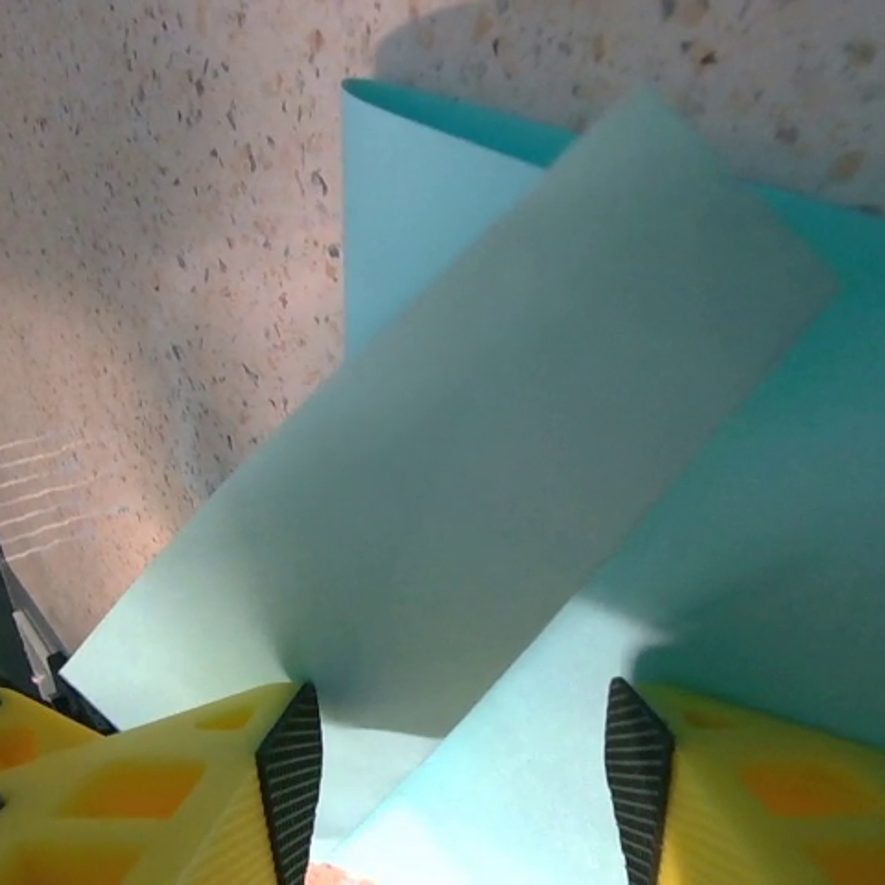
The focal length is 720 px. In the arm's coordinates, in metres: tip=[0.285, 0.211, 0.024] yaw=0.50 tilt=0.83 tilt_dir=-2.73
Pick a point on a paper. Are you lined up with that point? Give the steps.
Paper: at (397, 544)
Spot straight below the gripper: (550, 661)
Gap right in the image ≈ -0.014 m
Gap up in the image ≈ 0.019 m
Image right, in the arm's axes = (cos(yaw), sin(yaw)) = (cos(0.50), sin(0.50)) = (0.878, 0.479)
Image up, in the arm's axes = (-sin(yaw), cos(yaw)) = (-0.479, 0.878)
Move = gap right × image right + gap up × image up = -0.014 × (0.878, 0.479) + 0.019 × (-0.479, 0.878) = (-0.021, 0.010) m
Goal = tip + move = (0.285, 0.211) + (-0.021, 0.010) = (0.264, 0.221) m
Distance to move = √((-0.021)² + 0.010²) = 0.023 m
Lined up (within 0.02 m)? 0.023 ≥ 0.02, so no
